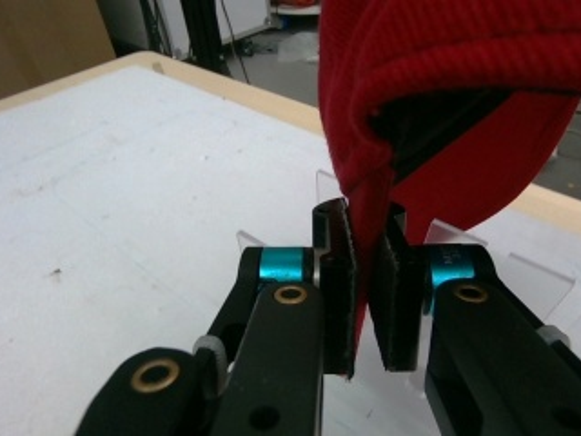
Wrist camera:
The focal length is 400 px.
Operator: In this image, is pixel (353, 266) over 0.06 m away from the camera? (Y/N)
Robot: Y
